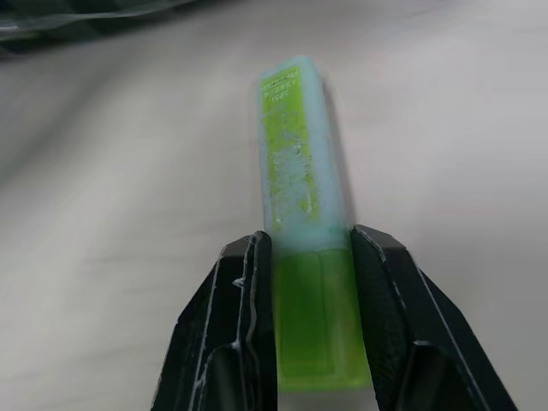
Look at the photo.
estimated depth of point (x=256, y=170):
13 cm
deeper of point (x=281, y=102) and the highlighter seen at (x=304, y=223):
Point (x=281, y=102)
depth reading for point (x=255, y=175):
13 cm
point (x=279, y=298) z distance from camera:
9 cm
point-to-point distance the highlighter seen at (x=304, y=223)–point (x=279, y=298):
2 cm
viewer distance to point (x=269, y=247):
9 cm
depth at point (x=360, y=326):
8 cm
